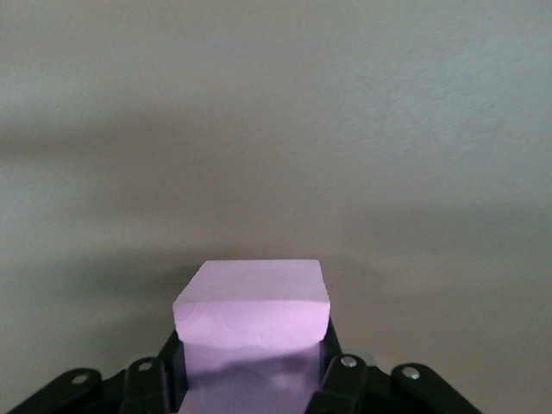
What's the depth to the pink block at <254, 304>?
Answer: 12.1cm
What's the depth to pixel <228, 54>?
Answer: 22.0cm
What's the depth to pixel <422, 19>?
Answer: 21.2cm
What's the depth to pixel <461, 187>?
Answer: 22.1cm
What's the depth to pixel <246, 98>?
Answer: 22.2cm
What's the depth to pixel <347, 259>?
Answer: 22.9cm
